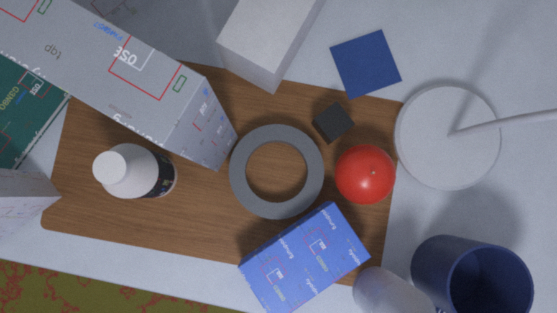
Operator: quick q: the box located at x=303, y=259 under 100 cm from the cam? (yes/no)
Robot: Yes.
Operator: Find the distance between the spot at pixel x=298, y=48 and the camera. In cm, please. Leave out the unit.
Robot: 53.6
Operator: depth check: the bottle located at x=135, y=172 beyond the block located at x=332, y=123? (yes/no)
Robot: No.
